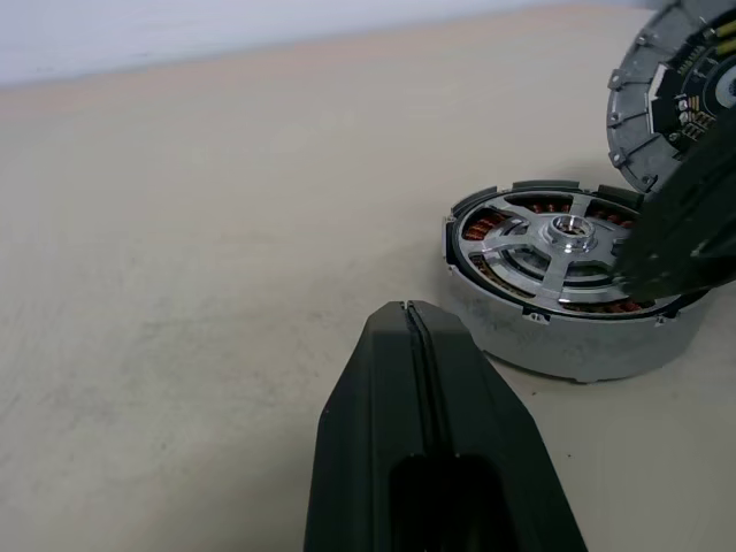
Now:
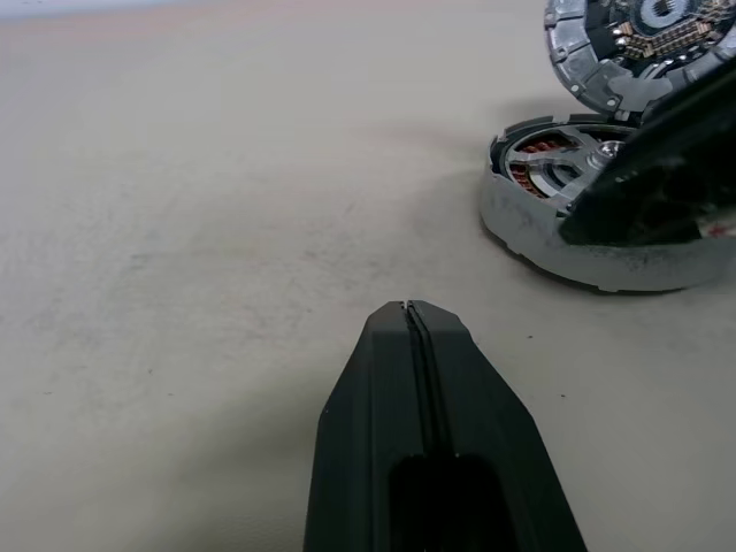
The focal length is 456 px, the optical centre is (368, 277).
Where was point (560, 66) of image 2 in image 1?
moved
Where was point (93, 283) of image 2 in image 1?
[106, 355]
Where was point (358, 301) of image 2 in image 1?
hidden
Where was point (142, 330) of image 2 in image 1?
[155, 402]
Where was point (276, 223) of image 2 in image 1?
[281, 285]
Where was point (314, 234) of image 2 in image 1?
[318, 294]
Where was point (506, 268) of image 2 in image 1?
hidden
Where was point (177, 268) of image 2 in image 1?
[187, 336]
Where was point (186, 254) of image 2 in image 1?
[196, 321]
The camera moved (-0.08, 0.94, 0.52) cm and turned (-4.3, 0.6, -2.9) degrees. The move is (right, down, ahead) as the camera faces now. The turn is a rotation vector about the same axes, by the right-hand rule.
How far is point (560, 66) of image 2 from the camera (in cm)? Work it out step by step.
In image 1: it moved, so can't triangulate
Estimated depth ≈ 18.3 cm
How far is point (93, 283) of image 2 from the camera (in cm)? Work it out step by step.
In image 1: (106, 355)
Lens distortion: small
Without the rotation = (106, 355) rotated by (4.3, -0.6, 2.9) degrees = (99, 307)
Shift in y = 307 - 283 = 24 px
Pixels from centre = 307 - 277 = 30 px
Depth = (focal length · move down - pixels from centre · move ahead) / shift = (456 · 0.94 - 30 · 0.52) / 24 = (428.64 - 15.6) / 24 = 413.04 / 24 = 17.2 cm
